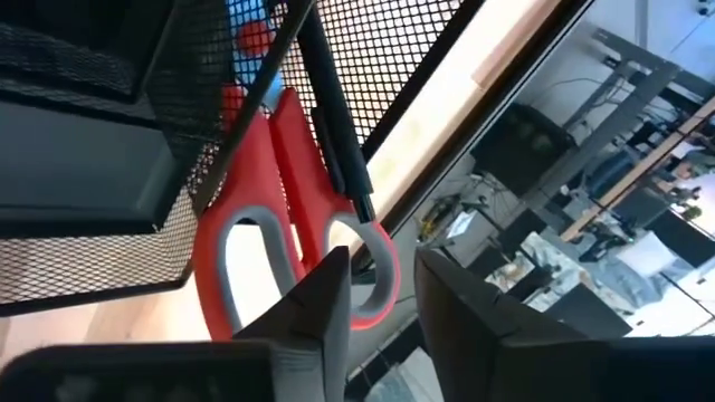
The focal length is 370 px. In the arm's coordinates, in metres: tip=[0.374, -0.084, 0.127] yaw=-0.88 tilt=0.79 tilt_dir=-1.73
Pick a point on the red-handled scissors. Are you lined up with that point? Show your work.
Red-handled scissors: pixel (276, 158)
Where the gripper would land if it went straight down: (335, 193)
Gap right in the image ≈ -0.012 m
Gap up in the image ≈ 0.010 m
Image right, in the arm's axes = (cos(yaw), sin(yaw)) = (cos(-0.88), sin(-0.88)) = (0.637, -0.771)
Image up, in the arm's axes = (-sin(yaw), cos(yaw)) = (0.771, 0.637)
Move = gap right × image right + gap up × image up = -0.012 × (0.637, -0.771) + 0.010 × (0.771, 0.637) = (0.000, 0.016) m
New position = tip + move = (0.374, -0.084) + (0.000, 0.016) = (0.374, -0.068) m
Distance to move = √(0.000² + 0.016²) = 0.016 m
Lined up (within 0.02 m)? 0.016 < 0.02, so yes
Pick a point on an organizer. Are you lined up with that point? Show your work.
Organizer: pixel (43, 279)
Where the gripper would land if it went straight down: (335, 193)
Gap right in the image ≈ -0.137 m
Gap up in the image ≈ -0.094 m
Image right, in the arm's axes = (cos(yaw), sin(yaw)) = (cos(-0.88), sin(-0.88)) = (0.637, -0.771)
Image up, in the arm's axes = (-sin(yaw), cos(yaw)) = (0.771, 0.637)
Move = gap right × image right + gap up × image up = -0.137 × (0.637, -0.771) + (-0.094) × (0.771, 0.637) = (-0.160, 0.046) m
New position = tip + move = (0.374, -0.084) + (-0.160, 0.046) = (0.214, -0.038) m
Distance to move = √((-0.160)² + 0.046²) = 0.166 m
Lined up (within 0.02 m)? 0.166 ≥ 0.02, so no
